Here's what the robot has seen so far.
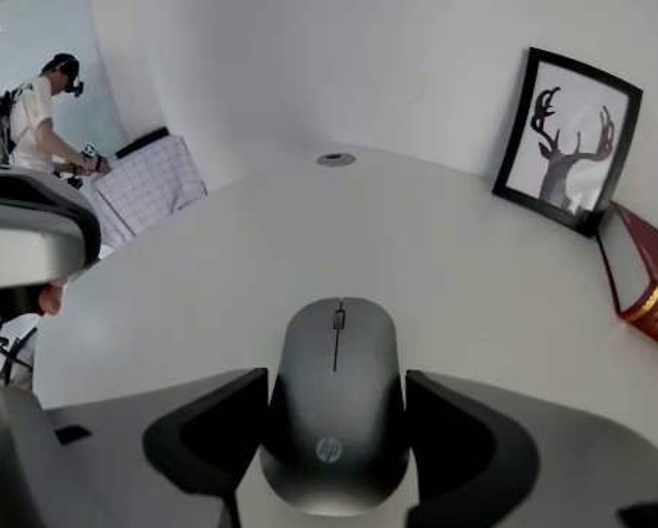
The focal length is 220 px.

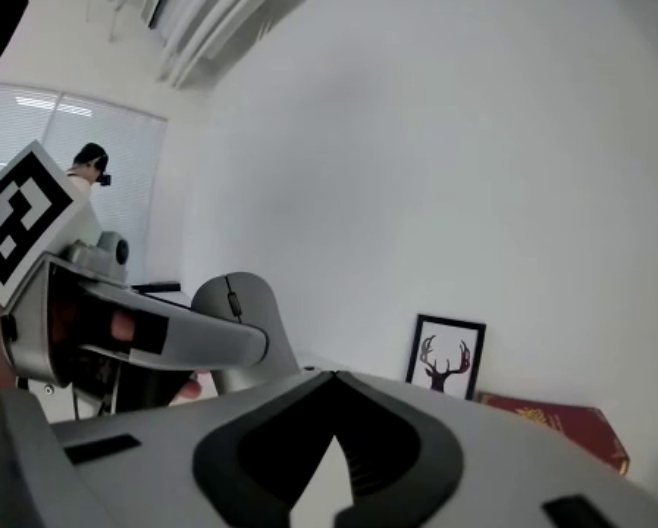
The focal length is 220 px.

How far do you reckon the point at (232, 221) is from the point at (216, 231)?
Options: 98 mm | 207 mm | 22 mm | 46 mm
207 mm
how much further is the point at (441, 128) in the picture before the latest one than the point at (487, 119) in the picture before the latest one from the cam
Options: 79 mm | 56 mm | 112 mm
56 mm
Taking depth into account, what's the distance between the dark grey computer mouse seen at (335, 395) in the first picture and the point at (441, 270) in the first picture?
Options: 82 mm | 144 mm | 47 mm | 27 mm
144 mm
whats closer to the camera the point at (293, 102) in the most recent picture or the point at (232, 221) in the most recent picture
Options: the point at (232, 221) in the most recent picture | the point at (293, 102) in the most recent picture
the point at (293, 102) in the most recent picture
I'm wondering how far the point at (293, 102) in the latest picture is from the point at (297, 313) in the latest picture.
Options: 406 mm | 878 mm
878 mm
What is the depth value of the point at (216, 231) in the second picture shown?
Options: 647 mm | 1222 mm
1222 mm
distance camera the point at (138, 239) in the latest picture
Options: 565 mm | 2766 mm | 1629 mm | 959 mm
1629 mm
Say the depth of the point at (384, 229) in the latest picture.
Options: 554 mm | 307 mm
554 mm
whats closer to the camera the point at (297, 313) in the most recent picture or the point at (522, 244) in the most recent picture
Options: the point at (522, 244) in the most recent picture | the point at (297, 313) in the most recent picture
the point at (522, 244) in the most recent picture
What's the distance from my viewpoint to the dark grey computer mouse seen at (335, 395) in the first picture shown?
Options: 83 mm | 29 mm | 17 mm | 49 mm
83 mm
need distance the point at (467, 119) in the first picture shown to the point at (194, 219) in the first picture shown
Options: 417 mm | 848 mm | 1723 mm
417 mm
